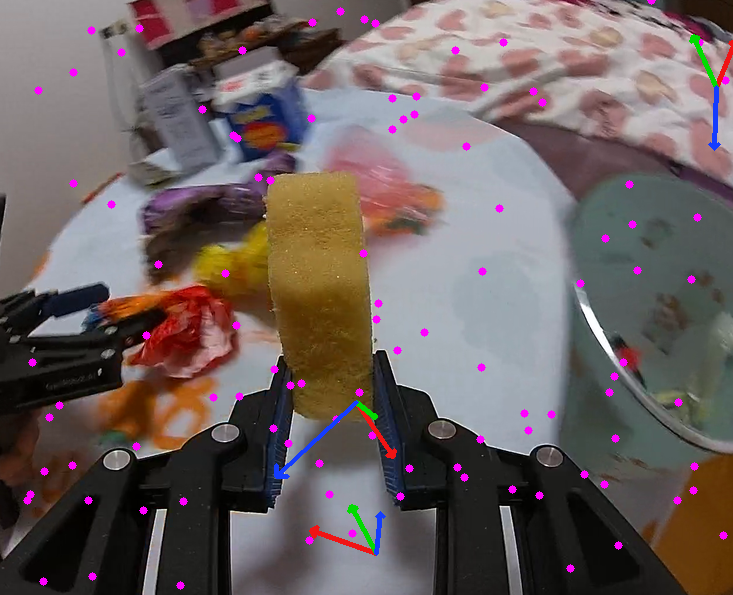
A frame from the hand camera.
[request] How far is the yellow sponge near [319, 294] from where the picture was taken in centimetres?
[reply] 10.1 centimetres
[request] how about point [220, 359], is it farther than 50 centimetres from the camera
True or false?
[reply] false
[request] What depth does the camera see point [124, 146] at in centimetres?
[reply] 162.6 centimetres
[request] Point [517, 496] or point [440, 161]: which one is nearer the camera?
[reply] point [517, 496]
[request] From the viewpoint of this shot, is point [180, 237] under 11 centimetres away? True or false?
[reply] false
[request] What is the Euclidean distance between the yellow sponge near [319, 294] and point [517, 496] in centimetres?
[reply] 7.4 centimetres
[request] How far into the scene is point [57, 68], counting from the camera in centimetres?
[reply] 108.6 centimetres
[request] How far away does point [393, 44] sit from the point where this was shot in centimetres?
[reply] 77.5 centimetres
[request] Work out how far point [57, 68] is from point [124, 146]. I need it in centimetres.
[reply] 67.7 centimetres
